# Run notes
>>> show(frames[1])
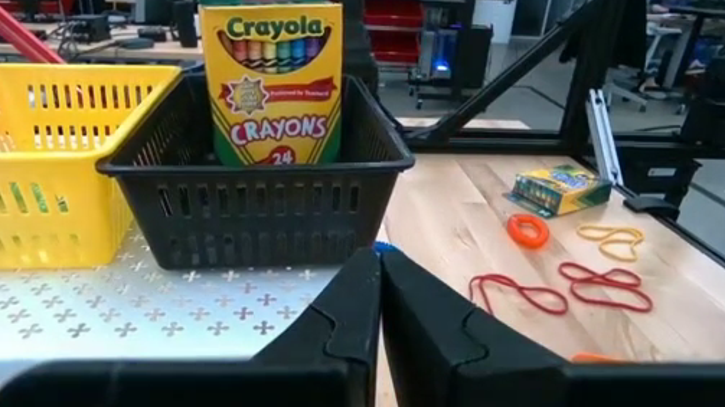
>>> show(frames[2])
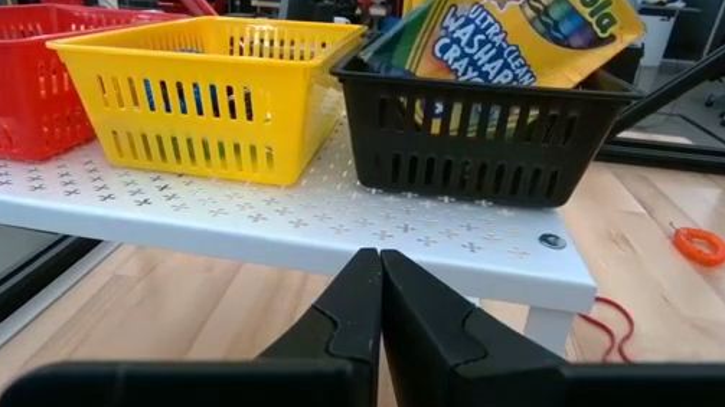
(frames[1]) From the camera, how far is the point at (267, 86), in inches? Approximately 9.7 inches.
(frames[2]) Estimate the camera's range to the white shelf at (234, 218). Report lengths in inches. Approximately 7.0 inches.
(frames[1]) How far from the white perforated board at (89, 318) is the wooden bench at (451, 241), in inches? Approximately 15.3 inches.
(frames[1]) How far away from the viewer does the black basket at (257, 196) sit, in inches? Approximately 6.8 inches.
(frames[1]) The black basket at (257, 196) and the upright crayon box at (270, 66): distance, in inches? Approximately 4.0 inches.
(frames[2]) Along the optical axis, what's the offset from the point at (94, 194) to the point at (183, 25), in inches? Approximately 3.6 inches.
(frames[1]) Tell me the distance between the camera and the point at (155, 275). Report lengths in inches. Approximately 7.6 inches.
